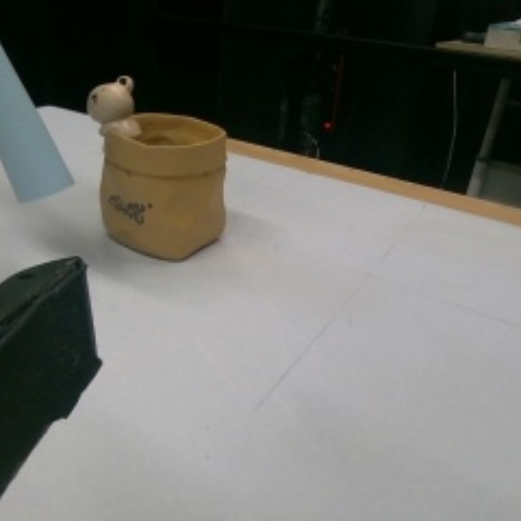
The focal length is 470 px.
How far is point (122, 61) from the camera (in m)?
1.425
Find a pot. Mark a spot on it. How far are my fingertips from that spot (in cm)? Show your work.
Where the fingertips would meet: pixel (320, 287), depth ~ 11.2 cm
Pot: pixel (161, 183), depth ~ 28.0 cm
Ahead = object depth - fingertip depth = 28.0 - 11.2 = 16.8 cm
Right of the fingertips ~ -8.1 cm
Down from the fingertips ~ -5.2 cm
Distance = sqrt(ahead**2 + right**2 + down**2) = sqrt(16.8**2 + (-8.1)**2 + (-5.2)**2) = 19.4 cm
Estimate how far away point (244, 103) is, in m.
1.655
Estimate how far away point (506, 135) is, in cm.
157.5
